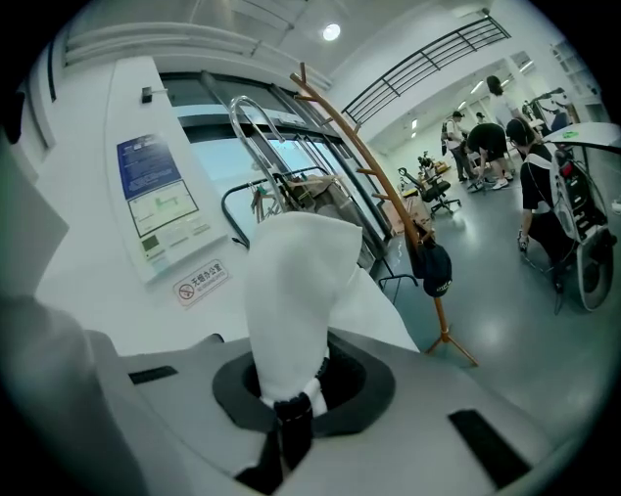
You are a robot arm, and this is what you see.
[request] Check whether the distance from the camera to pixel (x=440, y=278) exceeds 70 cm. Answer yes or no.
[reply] No
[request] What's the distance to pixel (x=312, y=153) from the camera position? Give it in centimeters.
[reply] 199.0 cm.
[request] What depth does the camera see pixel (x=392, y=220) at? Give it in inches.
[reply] It's roughly 105.8 in from the lens.
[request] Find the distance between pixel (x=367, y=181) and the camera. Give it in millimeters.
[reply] Roughly 3260 mm from the viewpoint.
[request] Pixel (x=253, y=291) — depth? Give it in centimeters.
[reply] It's 6.6 cm away.
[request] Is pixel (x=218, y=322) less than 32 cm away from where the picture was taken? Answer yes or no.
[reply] No
